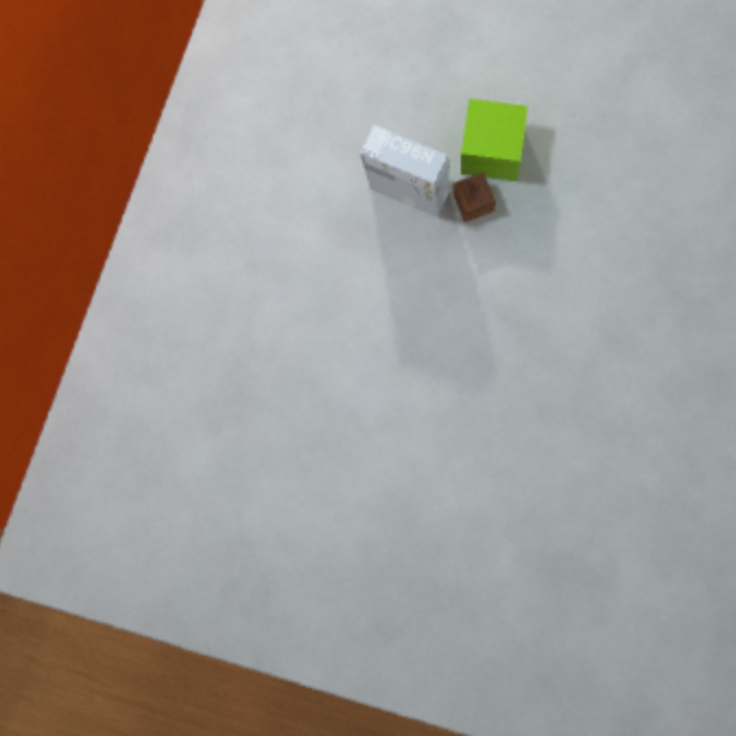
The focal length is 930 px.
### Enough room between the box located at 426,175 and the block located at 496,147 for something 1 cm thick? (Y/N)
Y

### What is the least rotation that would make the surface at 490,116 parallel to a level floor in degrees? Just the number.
0

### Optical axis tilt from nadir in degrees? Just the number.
10

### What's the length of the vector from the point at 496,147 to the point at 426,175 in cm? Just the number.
8

